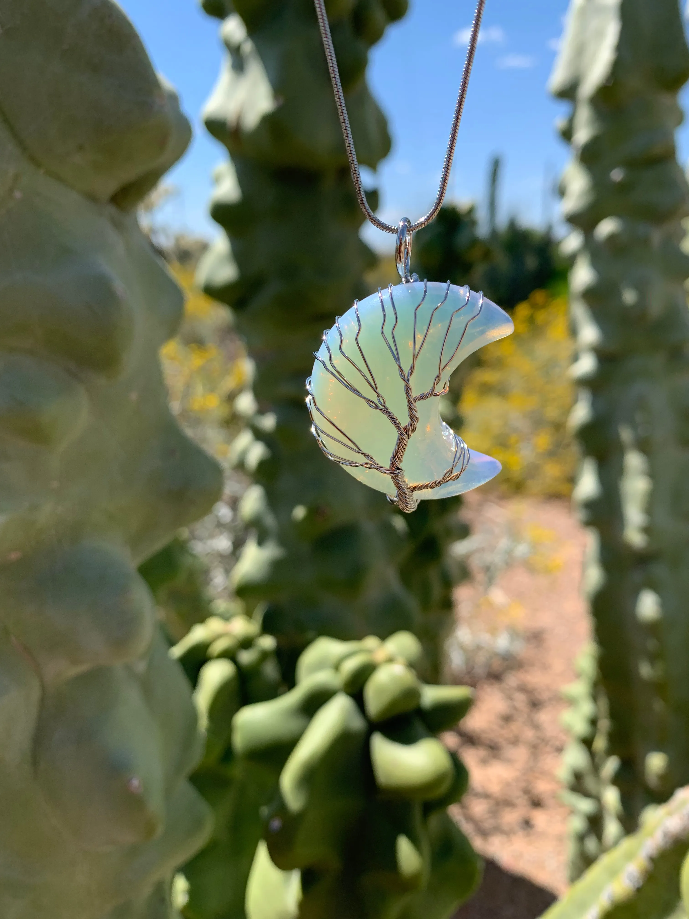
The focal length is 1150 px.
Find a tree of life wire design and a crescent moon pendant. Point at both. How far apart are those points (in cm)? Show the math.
Tree of life wire design: pixel (383, 406), depth ≈ 20.8 cm
Crescent moon pendant: pixel (402, 390), depth ≈ 20.7 cm
Gap across the image ≈ 0.4 cm
Depth gap = 20.8 − 20.7 = 0.1 cm
Total distance = √(gap across the image² + depth gap²) = √(0.4² + 0.1²) = 0.4 cm
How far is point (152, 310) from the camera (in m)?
0.223
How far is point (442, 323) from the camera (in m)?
0.206
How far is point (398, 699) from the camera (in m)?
0.234
